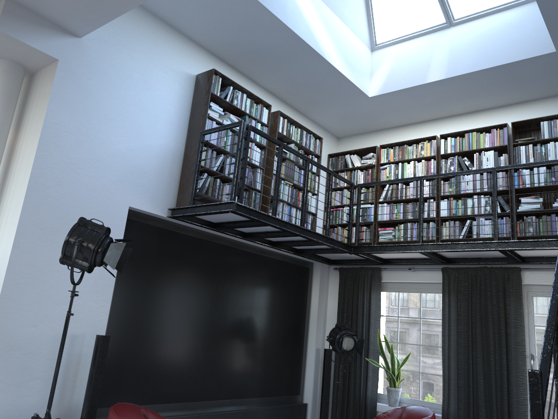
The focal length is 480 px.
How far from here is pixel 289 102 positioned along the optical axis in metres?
6.91

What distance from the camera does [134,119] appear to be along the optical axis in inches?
192

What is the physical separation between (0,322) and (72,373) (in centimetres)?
78

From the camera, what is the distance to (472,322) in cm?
582

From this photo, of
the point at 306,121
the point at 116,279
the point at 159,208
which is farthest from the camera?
the point at 306,121

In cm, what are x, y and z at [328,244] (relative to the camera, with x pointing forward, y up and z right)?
(571, -64, 59)

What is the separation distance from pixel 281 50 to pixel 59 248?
3.23 meters

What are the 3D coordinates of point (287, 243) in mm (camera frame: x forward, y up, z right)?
(6160, -682, 115)

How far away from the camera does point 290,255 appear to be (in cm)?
676

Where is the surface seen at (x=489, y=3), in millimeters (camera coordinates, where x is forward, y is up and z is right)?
(5689, 2202, 2482)

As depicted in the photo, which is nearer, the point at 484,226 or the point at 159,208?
the point at 159,208

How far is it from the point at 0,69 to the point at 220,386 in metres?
4.01

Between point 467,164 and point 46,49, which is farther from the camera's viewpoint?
point 467,164

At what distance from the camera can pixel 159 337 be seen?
4.98 meters

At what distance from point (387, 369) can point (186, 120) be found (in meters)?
4.09

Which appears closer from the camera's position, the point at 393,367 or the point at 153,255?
the point at 153,255

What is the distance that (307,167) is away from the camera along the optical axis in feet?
18.2

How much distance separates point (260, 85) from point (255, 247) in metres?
2.17

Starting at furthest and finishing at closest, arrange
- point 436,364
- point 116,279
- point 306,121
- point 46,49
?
point 306,121
point 436,364
point 116,279
point 46,49

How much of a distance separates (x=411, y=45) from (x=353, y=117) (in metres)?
1.34

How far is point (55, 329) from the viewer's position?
159 inches

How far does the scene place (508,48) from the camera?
18.0 feet

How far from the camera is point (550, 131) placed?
18.7 feet
